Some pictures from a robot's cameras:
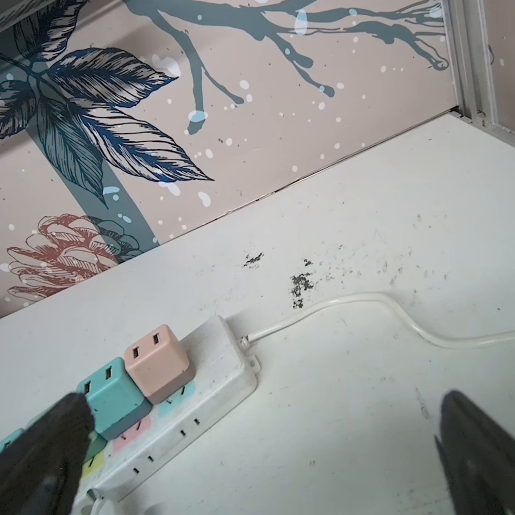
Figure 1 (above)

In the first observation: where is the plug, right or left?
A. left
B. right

A

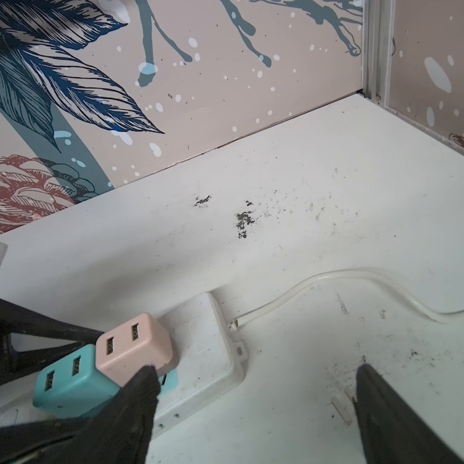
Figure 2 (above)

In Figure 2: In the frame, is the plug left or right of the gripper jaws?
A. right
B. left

B

